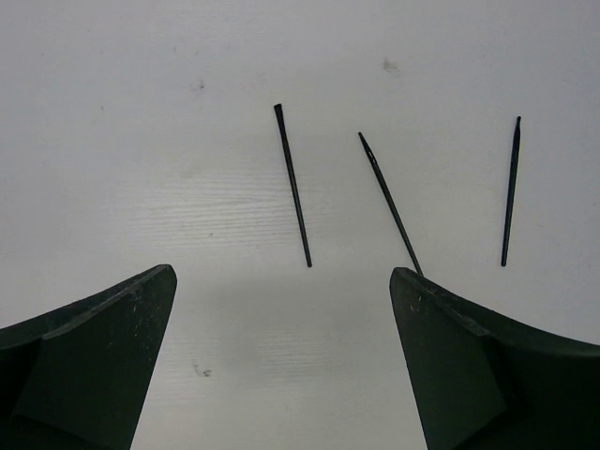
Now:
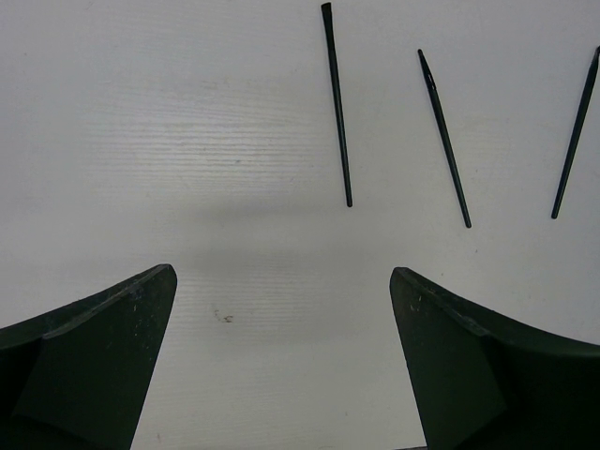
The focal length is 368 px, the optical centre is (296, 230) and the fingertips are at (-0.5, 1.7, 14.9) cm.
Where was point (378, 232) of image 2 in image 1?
[337, 287]
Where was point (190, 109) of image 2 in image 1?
[170, 194]
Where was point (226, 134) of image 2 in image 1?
[200, 213]
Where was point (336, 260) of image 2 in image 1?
[301, 314]
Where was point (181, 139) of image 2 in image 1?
[163, 219]
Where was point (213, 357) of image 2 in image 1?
[194, 410]
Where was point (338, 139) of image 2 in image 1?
[295, 210]
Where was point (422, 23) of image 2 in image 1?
[359, 112]
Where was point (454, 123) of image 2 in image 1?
[397, 189]
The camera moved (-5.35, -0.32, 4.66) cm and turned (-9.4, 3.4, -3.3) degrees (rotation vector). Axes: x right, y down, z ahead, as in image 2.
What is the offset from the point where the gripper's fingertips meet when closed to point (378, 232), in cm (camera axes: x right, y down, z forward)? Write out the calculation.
In image 1: (337, 287)
Lens distortion: small
With the camera's turn undone = (337, 287) rotated by (9.4, -3.4, 3.3) degrees = (313, 228)
Parallax in x = 313 - 378 = -65 px
Pixels from centre = 313 - 296 = 17 px
Depth = (focal length * move right - pixels from centre * move ahead) / parallax = (368 * (-5.35) - 17 * 4.66) / (-65) = (-1968.8 - 79.22) / (-65) = -2048.02 / (-65) = 31.5 cm
Right of the camera = (x - centre x) * depth / focal length = (378 - 296) * 31.5 / 368 = 7.0 cm
Down from the camera = (y - centre y) * depth / focal length = (232 - 230) * 31.5 / 368 = 0.2 cm
From the fingertips = (right, down, depth) - fingertips = (7.0, 0.2, 31.5) - (-0.5, 1.7, 14.9) = (7.5, -1.5, 16.6) cm
Between the fingers? no
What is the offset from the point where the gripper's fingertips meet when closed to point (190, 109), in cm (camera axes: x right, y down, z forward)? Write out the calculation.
In image 1: (170, 194)
Lens distortion: small
With the camera's turn undone = (170, 194) rotated by (9.4, -3.4, 3.3) degrees = (145, 122)
Parallax in x = 145 - 190 = -45 px
Pixels from centre = 145 - 296 = -151 px
Depth = (focal length * move right - pixels from centre * move ahead) / parallax = (368 * (-5.35) - (-151) * 4.66) / (-45) = (-1968.8 - (-703.66)) / (-45) = -1265.14 / (-45) = 28.1 cm
Right of the camera = (x - centre x) * depth / focal length = (190 - 296) * 28.1 / 368 = -8.1 cm
Down from the camera = (y - centre y) * depth / focal length = (109 - 230) * 28.1 / 368 = -9.2 cm
From the fingertips = (right, down, depth) - fingertips = (-8.1, -9.2, 28.1) - (-0.5, 1.7, 14.9) = (-7.6, -10.9, 13.2) cm
Between the fingers? no
